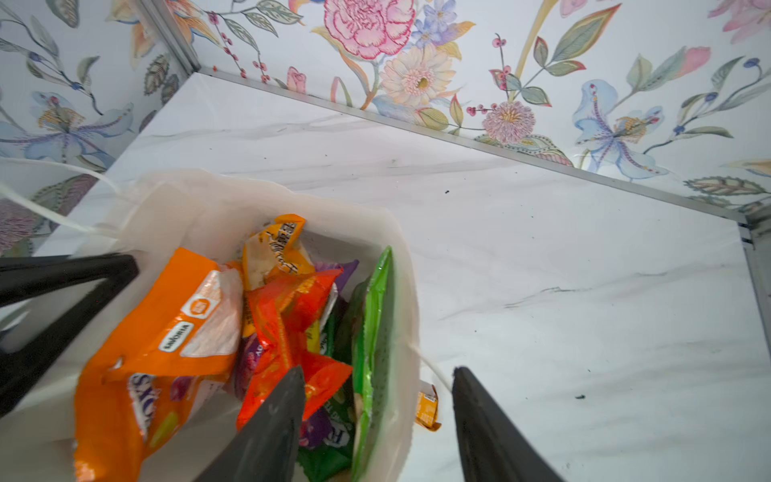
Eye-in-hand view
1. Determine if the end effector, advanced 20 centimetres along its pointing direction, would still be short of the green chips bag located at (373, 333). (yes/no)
No.
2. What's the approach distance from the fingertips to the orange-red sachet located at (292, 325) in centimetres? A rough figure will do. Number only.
6
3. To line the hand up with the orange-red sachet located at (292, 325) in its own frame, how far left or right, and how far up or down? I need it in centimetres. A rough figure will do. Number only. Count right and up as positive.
-5, -4
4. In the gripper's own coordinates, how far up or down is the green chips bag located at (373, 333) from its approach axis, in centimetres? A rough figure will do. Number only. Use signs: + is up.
-6
